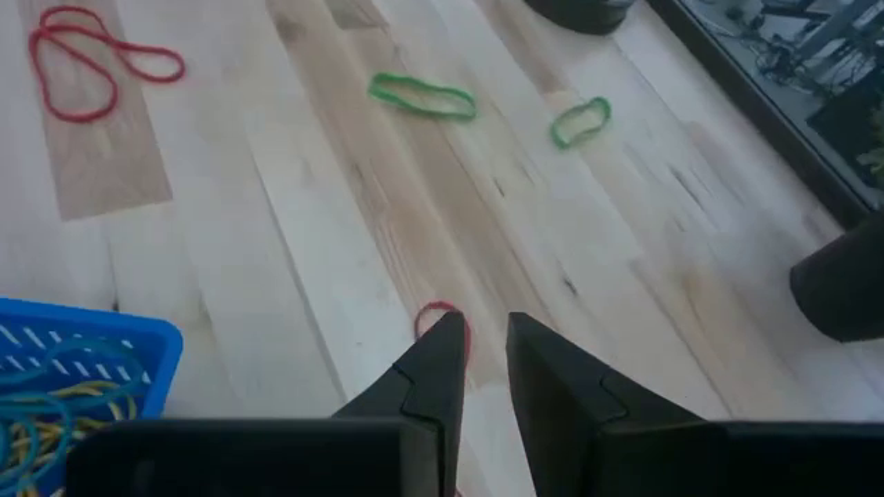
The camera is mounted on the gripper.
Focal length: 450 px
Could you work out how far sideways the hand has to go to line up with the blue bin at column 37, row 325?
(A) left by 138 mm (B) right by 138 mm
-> (A)
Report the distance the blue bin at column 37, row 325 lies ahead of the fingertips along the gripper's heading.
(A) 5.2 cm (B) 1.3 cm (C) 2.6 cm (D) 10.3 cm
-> (C)
